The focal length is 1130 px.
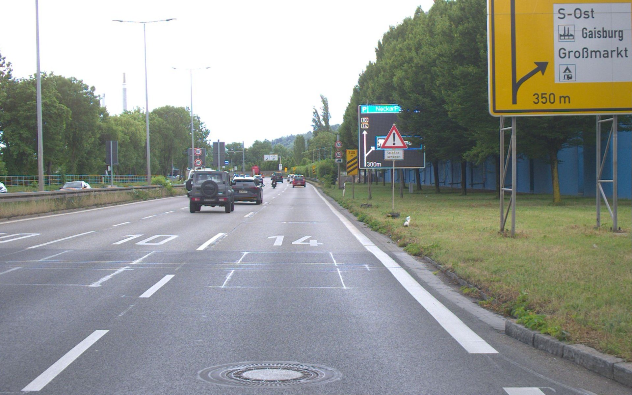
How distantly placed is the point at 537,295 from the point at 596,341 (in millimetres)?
3631

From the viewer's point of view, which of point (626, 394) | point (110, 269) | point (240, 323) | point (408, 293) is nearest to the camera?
point (626, 394)

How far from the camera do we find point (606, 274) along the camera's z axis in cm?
1458

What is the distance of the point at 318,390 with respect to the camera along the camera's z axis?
795 centimetres

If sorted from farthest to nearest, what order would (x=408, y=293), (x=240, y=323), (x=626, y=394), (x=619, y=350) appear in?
1. (x=408, y=293)
2. (x=240, y=323)
3. (x=619, y=350)
4. (x=626, y=394)

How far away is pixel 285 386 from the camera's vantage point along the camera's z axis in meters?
8.04

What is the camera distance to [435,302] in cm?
1352

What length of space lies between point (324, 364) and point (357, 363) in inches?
10.3

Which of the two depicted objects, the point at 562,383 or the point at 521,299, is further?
the point at 521,299

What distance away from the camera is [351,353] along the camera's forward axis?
31.6 feet

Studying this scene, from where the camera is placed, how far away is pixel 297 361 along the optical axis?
906 centimetres

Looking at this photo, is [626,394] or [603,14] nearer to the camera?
[626,394]

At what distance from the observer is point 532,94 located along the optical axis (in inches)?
880

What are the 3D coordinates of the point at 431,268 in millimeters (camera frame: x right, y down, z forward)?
(1943, 1224, 18615)

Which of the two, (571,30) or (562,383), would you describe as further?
(571,30)

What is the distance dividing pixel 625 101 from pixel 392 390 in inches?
620

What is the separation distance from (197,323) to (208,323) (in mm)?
118

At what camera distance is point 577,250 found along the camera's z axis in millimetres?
18695

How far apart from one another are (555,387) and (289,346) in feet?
8.79

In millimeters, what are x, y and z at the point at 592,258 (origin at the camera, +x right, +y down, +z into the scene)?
(4198, 973, 17029)

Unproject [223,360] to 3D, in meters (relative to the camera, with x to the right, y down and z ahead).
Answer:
(-0.73, 1.35, 9.14)

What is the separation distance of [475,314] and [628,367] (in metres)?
4.15

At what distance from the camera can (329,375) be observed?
28.2 ft
